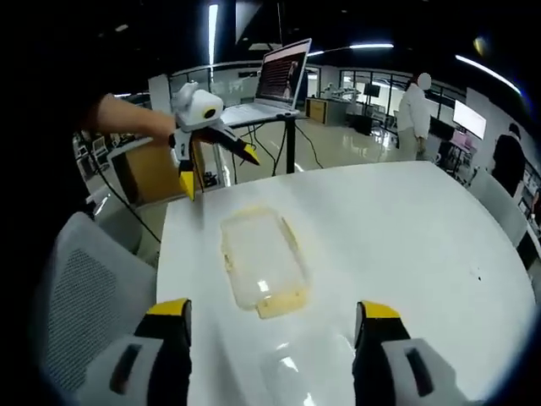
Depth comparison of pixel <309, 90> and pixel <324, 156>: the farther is pixel <309, 90>.
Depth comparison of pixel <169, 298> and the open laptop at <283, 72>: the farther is the open laptop at <283, 72>.
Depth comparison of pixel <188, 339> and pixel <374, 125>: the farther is pixel <374, 125>.
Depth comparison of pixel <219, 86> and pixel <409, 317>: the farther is pixel <219, 86>.
